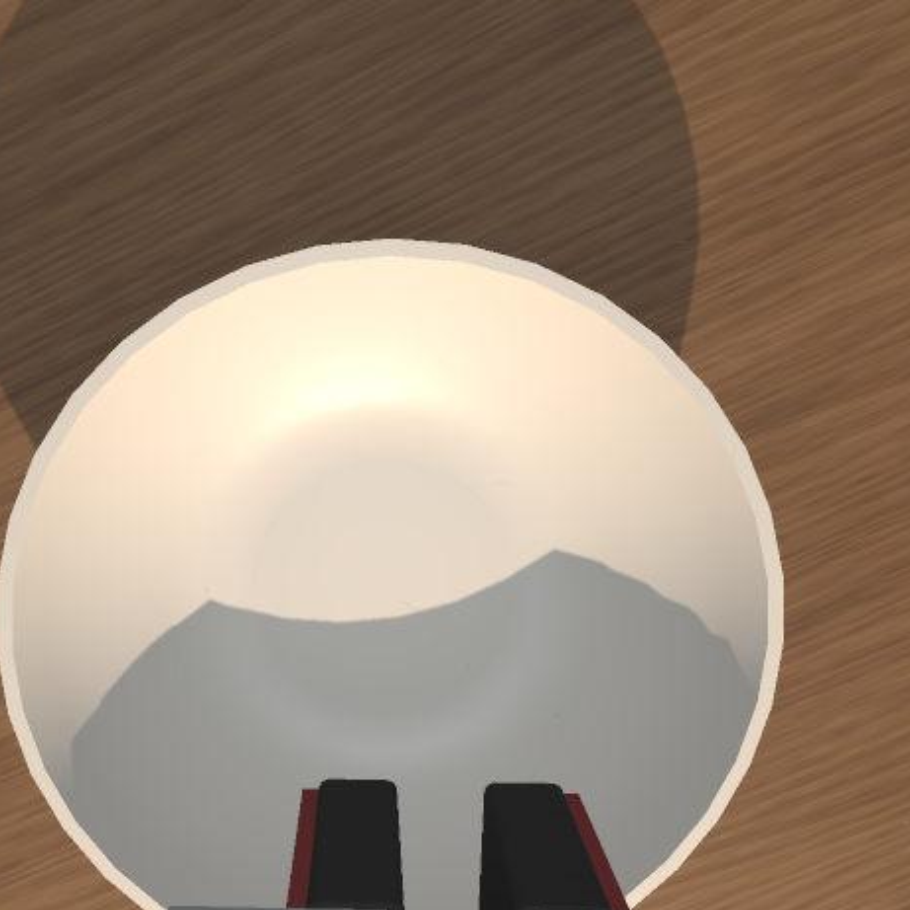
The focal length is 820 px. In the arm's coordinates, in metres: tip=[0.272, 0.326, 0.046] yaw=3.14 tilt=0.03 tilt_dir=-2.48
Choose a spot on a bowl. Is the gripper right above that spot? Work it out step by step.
Bowl: at (385, 579)
Where the gripper would land: (398, 614)
Error right in the picture ≈ -0.003 m
Error up in the picture ≈ 0.009 m
Picture right, in the arm's axes = (cos(yaw), sin(yaw)) = (cos(3.14), sin(3.14)) = (-1.000, 0.002)
Picture up, in the arm's axes = (-sin(yaw), cos(yaw)) = (-0.002, -1.000)
Move = error right × picture right + error up × picture up = -0.003 × (-1.000, 0.002) + 0.009 × (-0.002, -1.000) = (0.003, -0.009) m
Goal = tip + move = (0.272, 0.326) + (0.003, -0.009) = (0.275, 0.317) m
Distance to move = √(0.003² + (-0.009)²) = 0.009 m
Lined up (within 0.02 m)? 0.009 < 0.02, so yes
